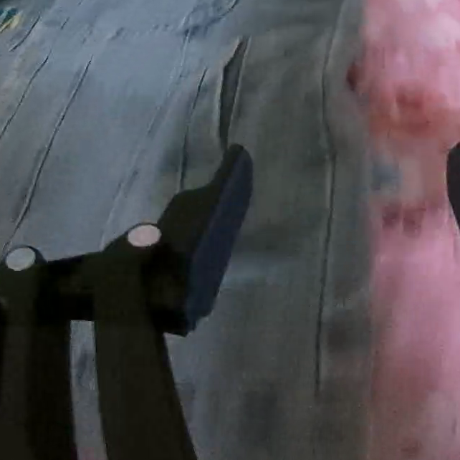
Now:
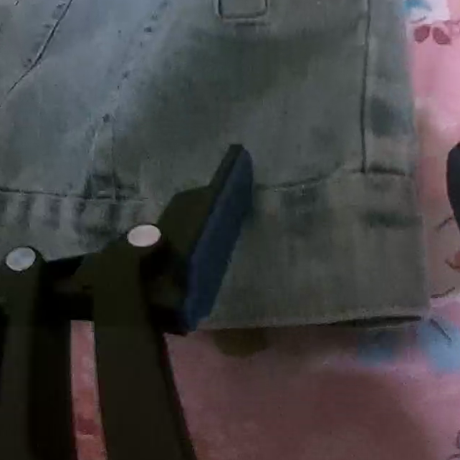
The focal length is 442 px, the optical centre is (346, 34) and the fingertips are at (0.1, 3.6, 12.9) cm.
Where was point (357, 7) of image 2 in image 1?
[320, 203]
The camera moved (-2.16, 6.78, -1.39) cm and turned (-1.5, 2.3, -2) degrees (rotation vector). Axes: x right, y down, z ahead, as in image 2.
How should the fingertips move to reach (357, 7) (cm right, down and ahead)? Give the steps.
Same point in image 1: (320, 203)
Lens distortion: small
Corrected for the turn = (320, 203) rotated by (1.5, -2.3, 2) degrees = (297, 189)
Disparity in y = 189 - 7 = 182 px
Pixels from centre = 189 - 34 = 155 px
Depth = (focal length × move down - pixels from centre × move ahead) / disparity = (442 × 6.78 - 155 × (-1.39)) / 182 = (2996.76 - (-215.45)) / 182 = 3212.21 / 182 = 17.6 cm
Right of the camera = (x - centre x) × depth / focal length = (357 - 346) × 17.6 / 442 = 0.4 cm
Down from the camera = (y - centre y) × depth / focal length = (7 - 34) × 17.6 / 442 = -1.1 cm
From the fingertips = (right, down, depth) - fingertips = (0.4, -1.1, 17.6) - (0.1, 3.6, 12.9) = (0.3, -4.7, 4.7) cm
Between the fingers? no
